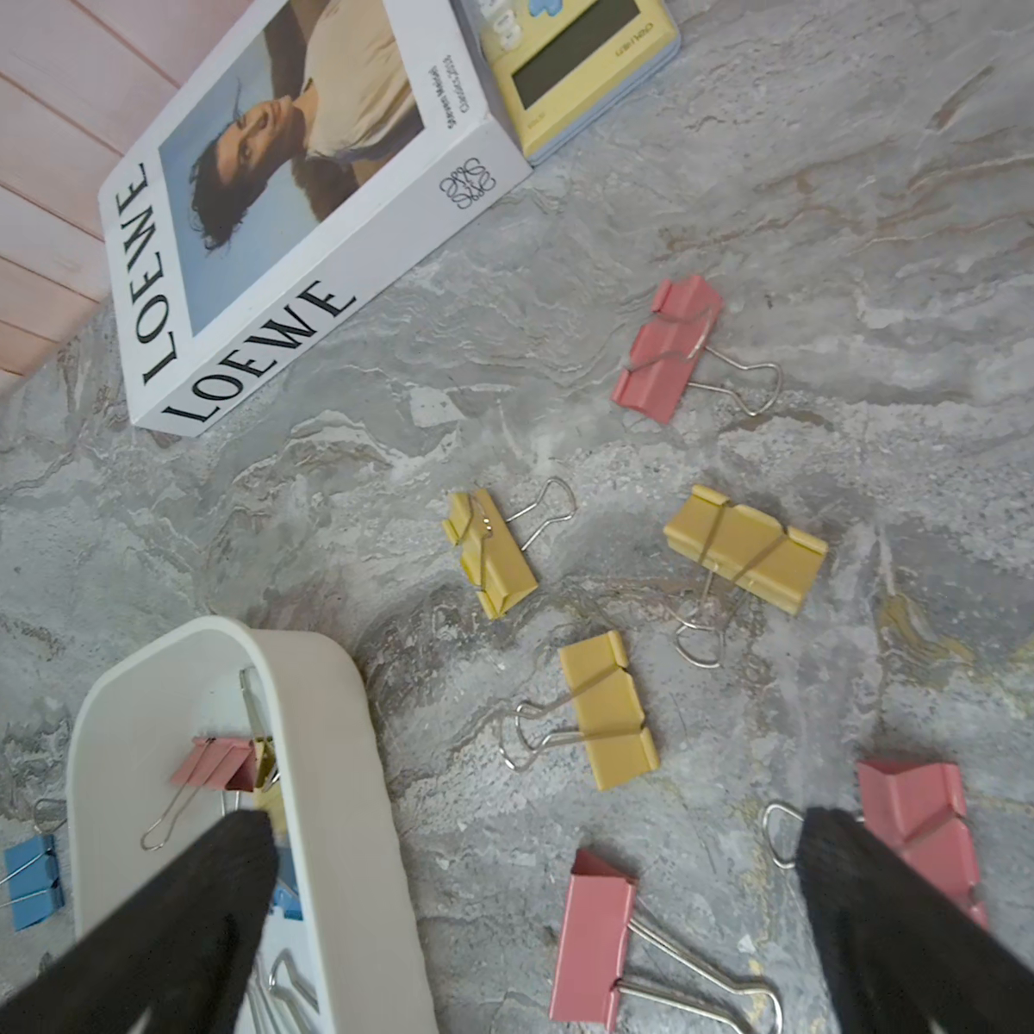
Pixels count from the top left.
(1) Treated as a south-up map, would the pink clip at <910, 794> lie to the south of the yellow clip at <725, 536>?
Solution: No.
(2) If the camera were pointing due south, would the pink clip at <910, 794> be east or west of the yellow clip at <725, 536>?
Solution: West.
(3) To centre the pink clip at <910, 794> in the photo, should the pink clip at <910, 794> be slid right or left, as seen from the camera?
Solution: Left.
